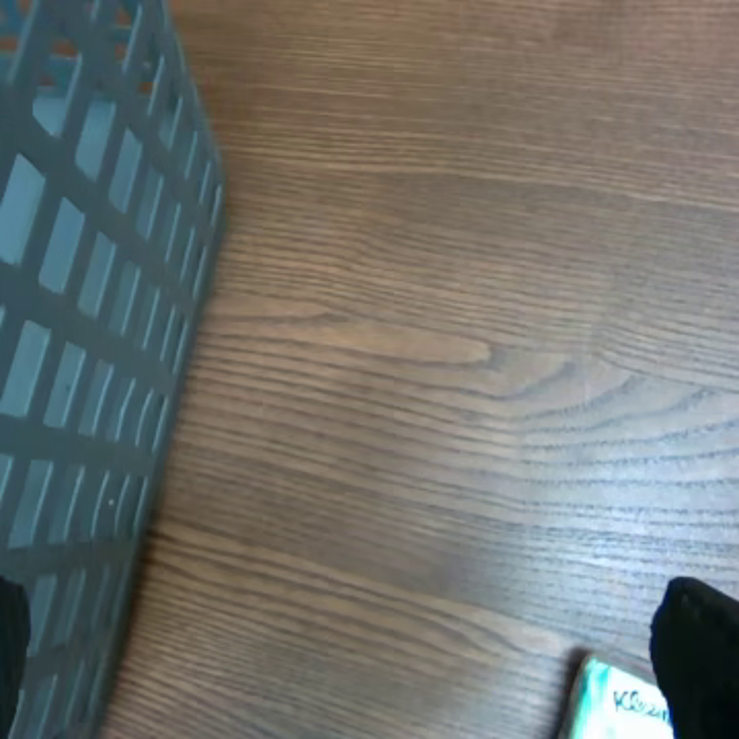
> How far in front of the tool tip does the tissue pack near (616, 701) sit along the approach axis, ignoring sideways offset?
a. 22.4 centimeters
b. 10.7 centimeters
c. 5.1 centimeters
b
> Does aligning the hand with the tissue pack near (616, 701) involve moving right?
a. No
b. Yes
b
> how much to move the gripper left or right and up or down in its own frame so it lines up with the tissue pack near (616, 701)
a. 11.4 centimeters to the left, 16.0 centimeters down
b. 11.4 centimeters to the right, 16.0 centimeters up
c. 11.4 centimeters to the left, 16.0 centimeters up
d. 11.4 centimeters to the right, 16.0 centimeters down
d
